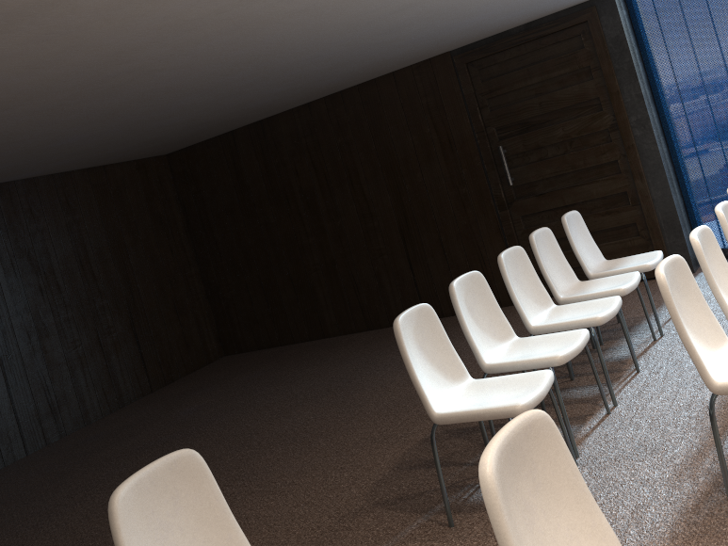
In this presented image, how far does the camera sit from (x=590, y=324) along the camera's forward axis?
175 inches

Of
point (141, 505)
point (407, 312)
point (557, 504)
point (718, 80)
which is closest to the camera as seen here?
point (557, 504)

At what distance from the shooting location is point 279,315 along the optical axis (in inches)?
368

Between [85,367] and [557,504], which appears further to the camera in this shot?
[85,367]

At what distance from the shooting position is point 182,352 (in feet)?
30.9

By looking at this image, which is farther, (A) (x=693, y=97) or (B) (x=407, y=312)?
(A) (x=693, y=97)

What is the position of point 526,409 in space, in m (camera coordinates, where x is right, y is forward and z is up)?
(0.66, 3.43, -0.55)

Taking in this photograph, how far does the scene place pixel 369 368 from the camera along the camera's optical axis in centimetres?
705

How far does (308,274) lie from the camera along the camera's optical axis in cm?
899

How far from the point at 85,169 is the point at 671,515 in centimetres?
716

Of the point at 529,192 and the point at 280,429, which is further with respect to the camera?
the point at 529,192

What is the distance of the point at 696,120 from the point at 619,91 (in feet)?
2.25

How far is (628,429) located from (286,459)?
7.12 feet

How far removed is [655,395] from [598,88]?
336 centimetres

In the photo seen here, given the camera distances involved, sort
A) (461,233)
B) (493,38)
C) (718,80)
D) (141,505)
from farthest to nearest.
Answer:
(461,233)
(493,38)
(718,80)
(141,505)

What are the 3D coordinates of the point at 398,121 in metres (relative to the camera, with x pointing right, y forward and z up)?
(0.34, 7.94, 1.47)

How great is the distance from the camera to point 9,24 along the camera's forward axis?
10.1 ft

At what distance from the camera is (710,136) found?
6.72 meters

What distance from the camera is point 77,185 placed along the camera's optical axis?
339 inches

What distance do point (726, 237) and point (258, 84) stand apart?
3.69 meters

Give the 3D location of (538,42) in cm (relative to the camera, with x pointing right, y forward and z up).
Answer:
(154, 706, 203)

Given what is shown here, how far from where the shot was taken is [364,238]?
27.9ft

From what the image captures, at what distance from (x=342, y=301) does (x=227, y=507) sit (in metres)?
6.19
